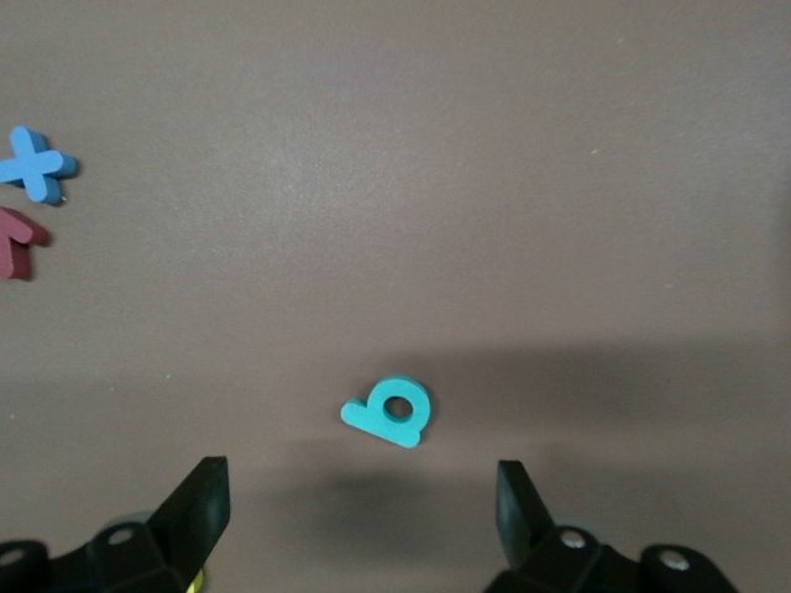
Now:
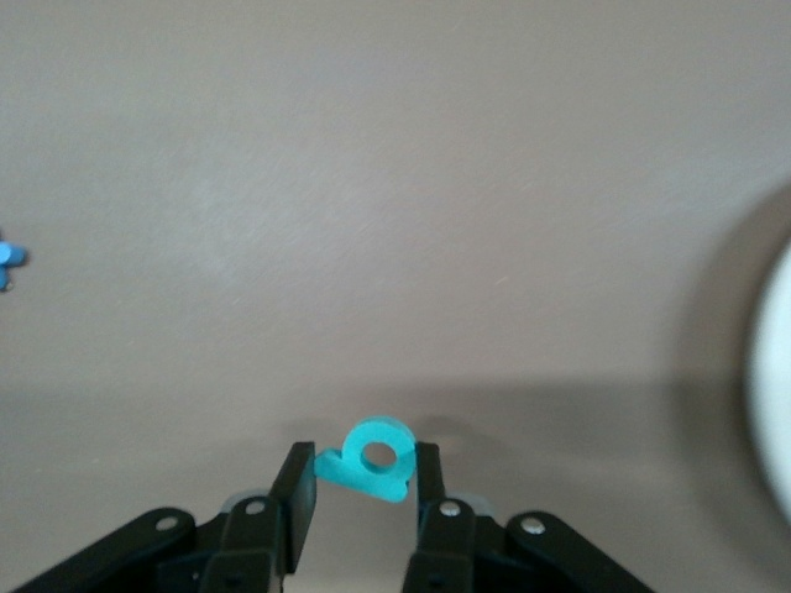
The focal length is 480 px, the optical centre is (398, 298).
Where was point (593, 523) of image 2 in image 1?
[712, 415]
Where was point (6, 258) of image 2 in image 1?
[57, 168]
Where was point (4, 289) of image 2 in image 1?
[59, 202]
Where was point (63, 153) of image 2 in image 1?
[104, 51]
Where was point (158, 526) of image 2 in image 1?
on the gripper
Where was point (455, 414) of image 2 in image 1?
[550, 304]
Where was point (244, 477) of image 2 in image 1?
[323, 385]
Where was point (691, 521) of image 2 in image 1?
out of view
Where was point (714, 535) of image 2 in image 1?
out of view
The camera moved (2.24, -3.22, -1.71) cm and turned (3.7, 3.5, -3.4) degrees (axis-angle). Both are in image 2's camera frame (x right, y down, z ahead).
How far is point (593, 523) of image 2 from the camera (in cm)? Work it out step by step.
In image 1: (712, 415)
Lens distortion: small
Corrected for the turn = (712, 415) rotated by (-3.7, -3.5, 3.4) degrees = (669, 461)
Parallax in x = 669 - 593 = 76 px
Pixels from centre = 669 - 398 = 271 px
Depth = (focal length × move right - pixels from centre × move ahead) / parallax = (480 × 2.24 - 271 × (-1.71)) / 76 = (1075.2 - (-463.41)) / 76 = 1538.61 / 76 = 20.2 cm
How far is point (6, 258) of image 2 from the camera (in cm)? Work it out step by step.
In image 1: (57, 168)
Lens distortion: small
Corrected for the turn = (57, 168) rotated by (-3.7, -3.5, 3.4) degrees = (25, 174)
Parallax in y = 174 - 258 = -84 px
Pixels from centre = 174 - 298 = -124 px
Depth = (focal length × move down - pixels from centre × move ahead) / parallax = (480 × (-3.22) - (-124) × (-1.71)) / (-84) = (-1545.6 - 212.04) / (-84) = -1757.64 / (-84) = 20.9 cm
